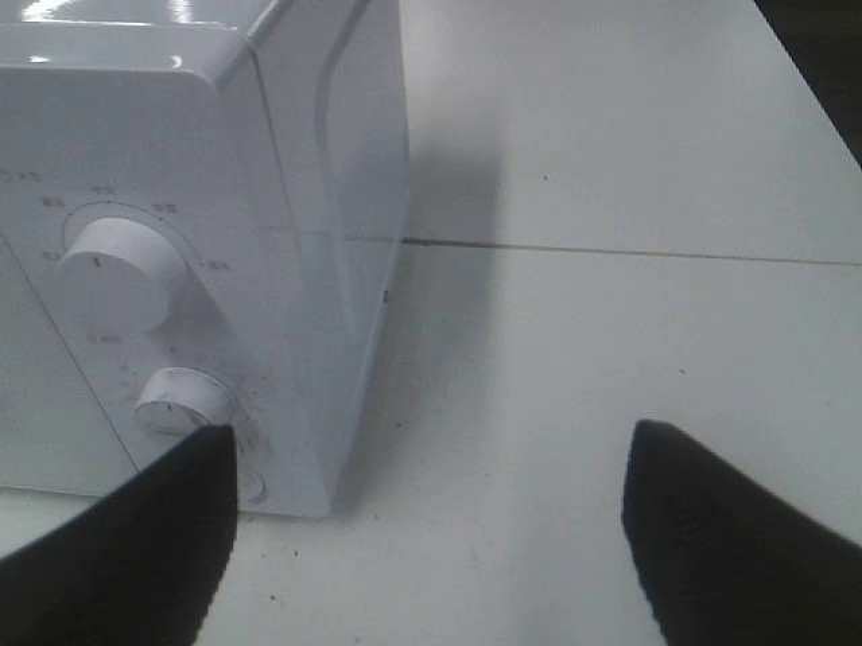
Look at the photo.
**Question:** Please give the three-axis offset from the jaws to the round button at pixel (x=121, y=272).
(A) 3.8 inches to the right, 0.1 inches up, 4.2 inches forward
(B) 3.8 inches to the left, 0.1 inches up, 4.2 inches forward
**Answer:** (B) 3.8 inches to the left, 0.1 inches up, 4.2 inches forward

